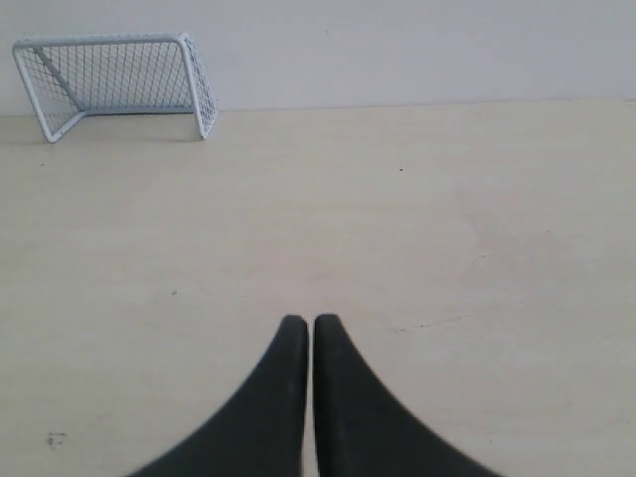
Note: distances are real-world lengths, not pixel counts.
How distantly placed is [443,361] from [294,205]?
0.217 m

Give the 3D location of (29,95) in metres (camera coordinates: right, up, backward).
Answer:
(-0.336, 0.144, -0.580)

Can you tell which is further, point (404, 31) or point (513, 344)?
point (404, 31)

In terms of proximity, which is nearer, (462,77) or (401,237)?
(401,237)

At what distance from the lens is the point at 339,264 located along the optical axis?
40.4 cm

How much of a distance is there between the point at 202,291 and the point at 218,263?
0.108 feet

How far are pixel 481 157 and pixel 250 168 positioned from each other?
25.3 cm

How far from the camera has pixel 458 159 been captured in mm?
536

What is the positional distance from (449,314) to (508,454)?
0.103m

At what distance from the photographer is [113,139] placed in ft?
2.038

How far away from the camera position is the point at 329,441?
7.1cm

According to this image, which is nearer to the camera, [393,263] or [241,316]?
[241,316]

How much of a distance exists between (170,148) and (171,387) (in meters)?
0.345

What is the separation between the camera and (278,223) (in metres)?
0.456

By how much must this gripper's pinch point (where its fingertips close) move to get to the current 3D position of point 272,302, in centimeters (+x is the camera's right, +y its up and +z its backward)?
(-3.3, -3.2, -25.3)

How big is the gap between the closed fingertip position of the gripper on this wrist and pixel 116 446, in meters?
0.226

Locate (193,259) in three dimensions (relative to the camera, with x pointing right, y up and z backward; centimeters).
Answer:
(-10.5, -3.6, -42.0)

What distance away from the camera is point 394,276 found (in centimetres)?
38.9

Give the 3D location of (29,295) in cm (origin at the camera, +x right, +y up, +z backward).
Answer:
(-22.9, -6.2, -39.5)

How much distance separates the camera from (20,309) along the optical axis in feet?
1.252

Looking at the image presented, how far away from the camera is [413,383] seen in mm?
309

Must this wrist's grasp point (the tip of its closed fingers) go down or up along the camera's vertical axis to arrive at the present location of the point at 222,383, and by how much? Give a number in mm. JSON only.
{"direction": "down", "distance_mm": 74}

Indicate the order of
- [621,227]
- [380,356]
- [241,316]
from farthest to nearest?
[621,227] > [241,316] > [380,356]

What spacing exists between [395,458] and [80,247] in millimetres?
438

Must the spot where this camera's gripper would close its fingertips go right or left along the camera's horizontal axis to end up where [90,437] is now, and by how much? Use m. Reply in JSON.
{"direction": "left", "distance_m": 0.132}

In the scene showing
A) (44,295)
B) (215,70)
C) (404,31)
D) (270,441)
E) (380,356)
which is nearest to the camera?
(270,441)

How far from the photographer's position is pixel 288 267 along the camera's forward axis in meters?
0.405
